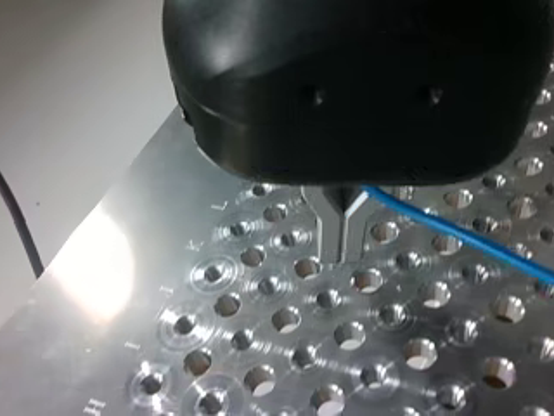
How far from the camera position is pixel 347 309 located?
0.16m

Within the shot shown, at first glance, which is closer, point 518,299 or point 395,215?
point 518,299

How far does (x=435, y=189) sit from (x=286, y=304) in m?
0.07

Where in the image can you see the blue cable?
(501,255)

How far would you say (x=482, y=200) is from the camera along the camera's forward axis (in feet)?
0.57

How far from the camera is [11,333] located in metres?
0.17

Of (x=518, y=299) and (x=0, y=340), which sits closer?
(x=518, y=299)

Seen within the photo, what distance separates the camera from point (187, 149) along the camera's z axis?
22.4 centimetres

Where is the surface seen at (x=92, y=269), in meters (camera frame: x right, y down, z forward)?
(-0.064, 0.022, 0.187)

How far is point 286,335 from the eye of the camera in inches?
6.07

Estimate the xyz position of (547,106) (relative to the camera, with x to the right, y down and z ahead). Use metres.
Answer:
(0.103, -0.039, 0.198)

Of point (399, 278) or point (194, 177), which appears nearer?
point (399, 278)

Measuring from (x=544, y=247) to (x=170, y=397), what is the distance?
0.12 metres

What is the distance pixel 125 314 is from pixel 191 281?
0.02m

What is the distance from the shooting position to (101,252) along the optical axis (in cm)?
19.2

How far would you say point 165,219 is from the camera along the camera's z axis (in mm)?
197

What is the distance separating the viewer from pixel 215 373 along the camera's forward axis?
0.493 ft

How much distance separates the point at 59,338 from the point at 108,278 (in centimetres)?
2.5
